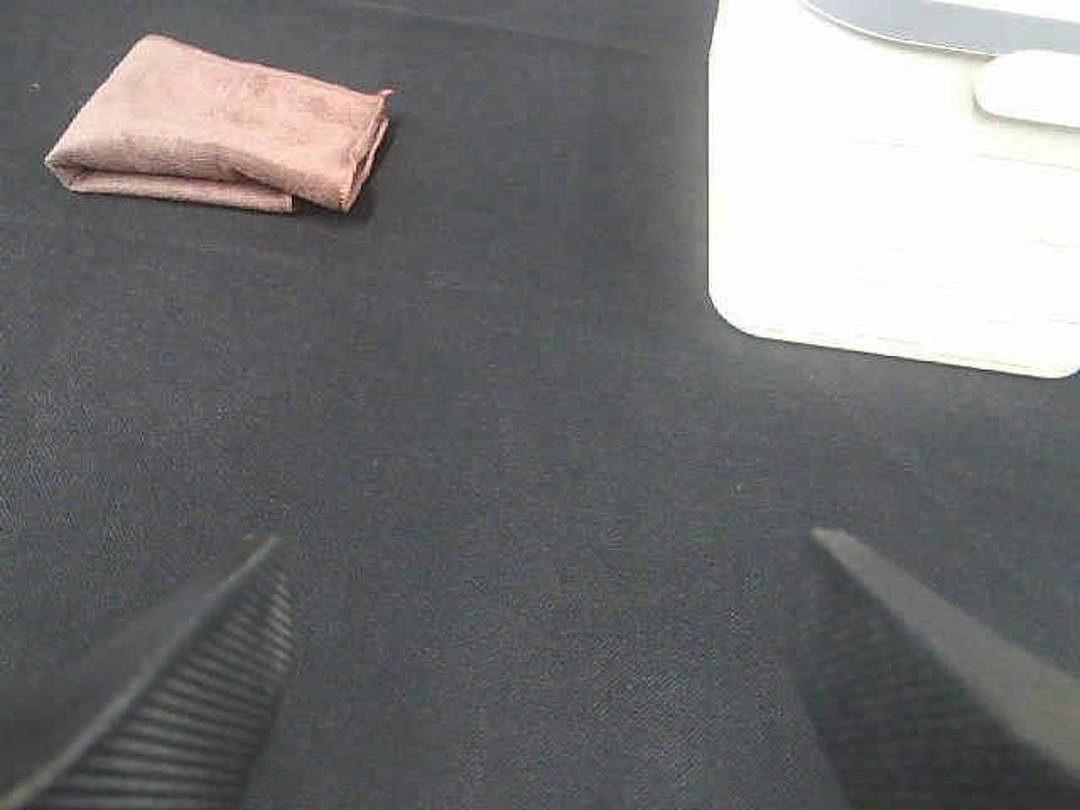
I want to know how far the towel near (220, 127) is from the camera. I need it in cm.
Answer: approximately 43.4 centimetres
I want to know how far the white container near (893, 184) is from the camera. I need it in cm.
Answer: approximately 34.1 centimetres
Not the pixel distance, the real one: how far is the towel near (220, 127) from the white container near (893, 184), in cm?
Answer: approximately 32.3 centimetres
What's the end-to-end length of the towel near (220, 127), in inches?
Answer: approximately 6.0 inches
